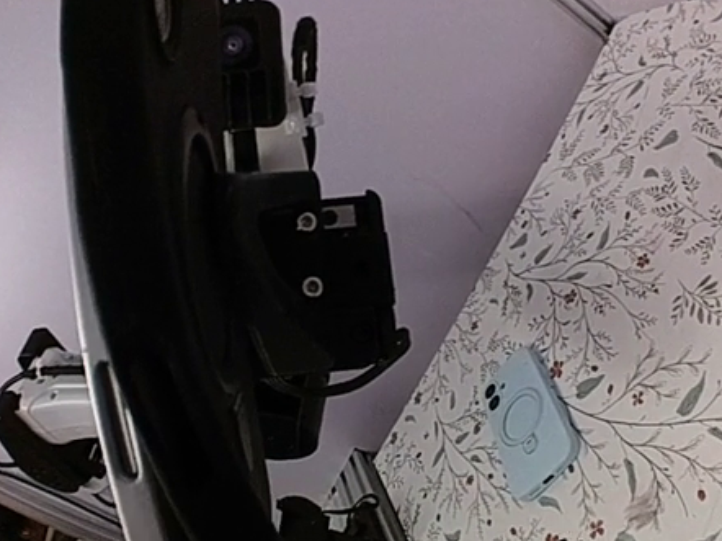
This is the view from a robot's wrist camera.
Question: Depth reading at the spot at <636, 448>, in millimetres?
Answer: about 355 mm

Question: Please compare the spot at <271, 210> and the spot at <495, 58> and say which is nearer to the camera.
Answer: the spot at <271, 210>

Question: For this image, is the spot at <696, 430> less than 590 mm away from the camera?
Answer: yes

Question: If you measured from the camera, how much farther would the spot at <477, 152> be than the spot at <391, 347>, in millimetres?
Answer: about 555 mm

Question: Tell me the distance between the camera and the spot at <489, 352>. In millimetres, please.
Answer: about 603 mm

